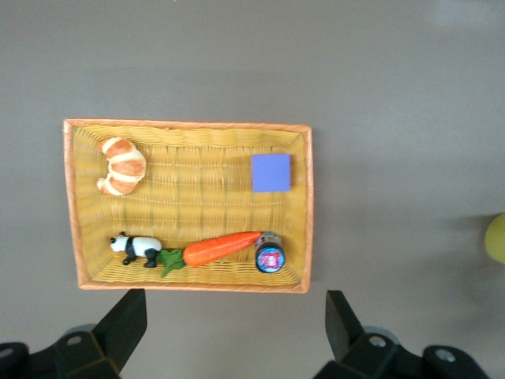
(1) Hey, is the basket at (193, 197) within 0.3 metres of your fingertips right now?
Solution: no
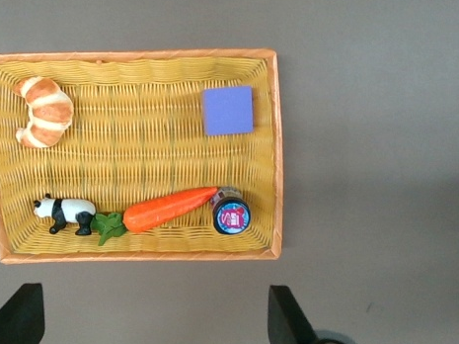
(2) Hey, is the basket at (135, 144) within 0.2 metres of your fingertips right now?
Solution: no
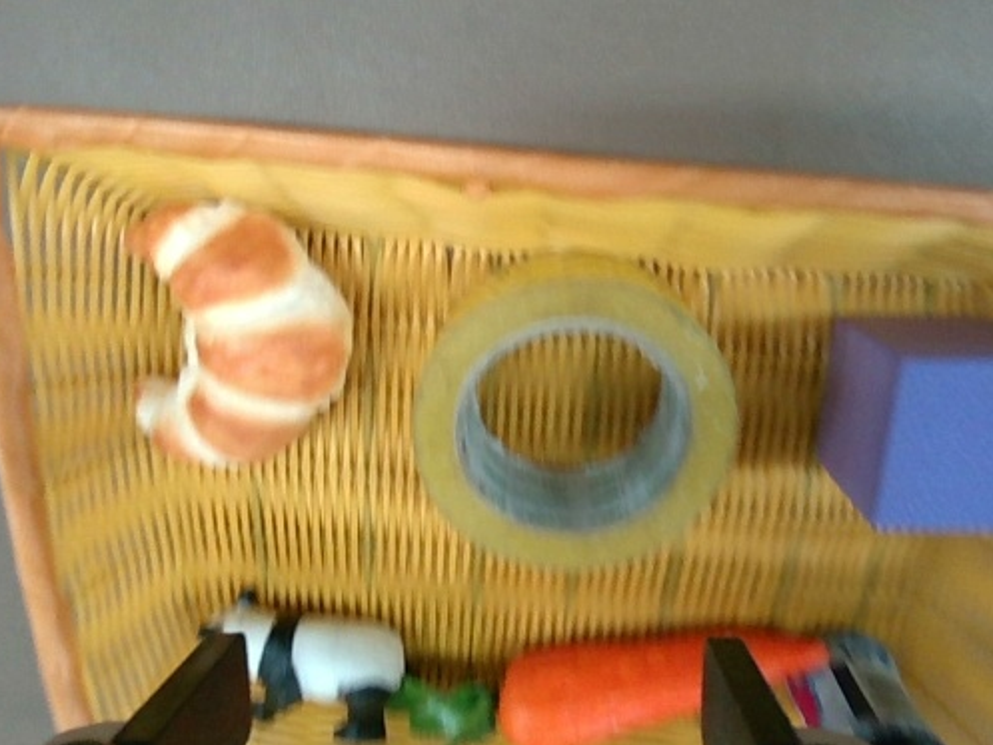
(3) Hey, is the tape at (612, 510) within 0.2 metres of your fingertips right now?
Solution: yes
